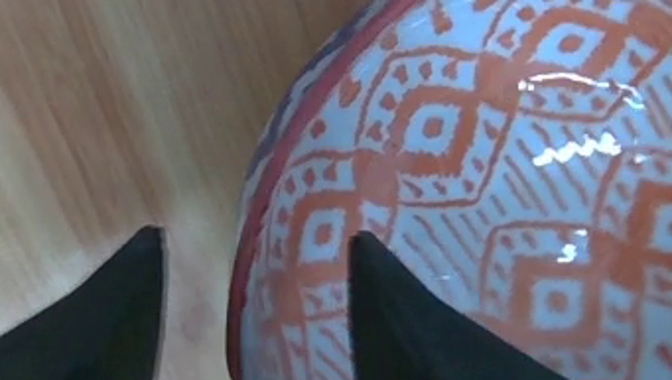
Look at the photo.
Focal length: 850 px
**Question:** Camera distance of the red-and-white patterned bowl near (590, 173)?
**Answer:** Its depth is about 164 millimeters.

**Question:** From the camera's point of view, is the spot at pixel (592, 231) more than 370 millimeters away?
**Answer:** No.

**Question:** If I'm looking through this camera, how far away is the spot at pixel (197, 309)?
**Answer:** The depth is 177 millimeters.

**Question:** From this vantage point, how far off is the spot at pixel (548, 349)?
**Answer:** The camera is 170 millimeters from the spot at pixel (548, 349).

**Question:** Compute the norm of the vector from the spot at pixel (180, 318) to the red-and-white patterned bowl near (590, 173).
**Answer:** That's roughly 86 millimeters.

